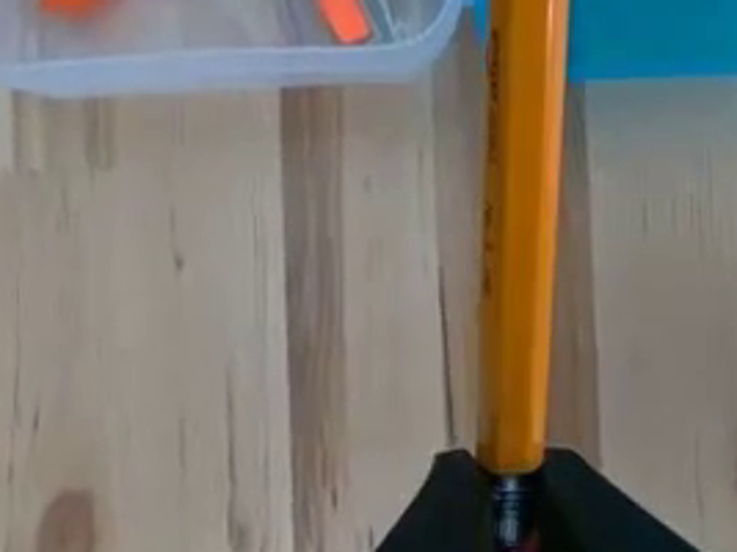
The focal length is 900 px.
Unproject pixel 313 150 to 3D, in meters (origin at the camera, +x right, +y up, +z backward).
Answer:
(-0.015, 0.036, -0.261)

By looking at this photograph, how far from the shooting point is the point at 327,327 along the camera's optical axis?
0.838 feet

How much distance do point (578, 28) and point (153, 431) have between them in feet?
0.546

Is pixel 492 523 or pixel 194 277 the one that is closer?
pixel 492 523

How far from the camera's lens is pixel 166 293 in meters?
0.260

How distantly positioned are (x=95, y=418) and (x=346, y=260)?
85mm

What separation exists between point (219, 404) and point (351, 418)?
1.49 inches

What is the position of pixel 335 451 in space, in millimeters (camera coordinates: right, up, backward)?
(-9, -50, -252)

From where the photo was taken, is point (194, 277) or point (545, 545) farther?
point (194, 277)

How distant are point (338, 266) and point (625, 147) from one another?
3.49 inches

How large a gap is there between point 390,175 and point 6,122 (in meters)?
0.112

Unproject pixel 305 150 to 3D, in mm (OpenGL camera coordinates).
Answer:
(-18, 36, -261)

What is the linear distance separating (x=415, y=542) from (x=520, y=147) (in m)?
0.039

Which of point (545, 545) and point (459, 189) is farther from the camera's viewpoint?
point (459, 189)

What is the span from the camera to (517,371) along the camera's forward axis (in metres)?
0.092

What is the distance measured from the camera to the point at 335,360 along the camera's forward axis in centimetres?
25.4

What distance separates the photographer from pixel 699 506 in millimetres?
243

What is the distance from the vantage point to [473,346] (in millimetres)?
252

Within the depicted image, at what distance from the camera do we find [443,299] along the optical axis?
25.4 cm

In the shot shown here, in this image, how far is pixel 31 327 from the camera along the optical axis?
0.262m

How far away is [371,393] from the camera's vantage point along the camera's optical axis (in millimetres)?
253
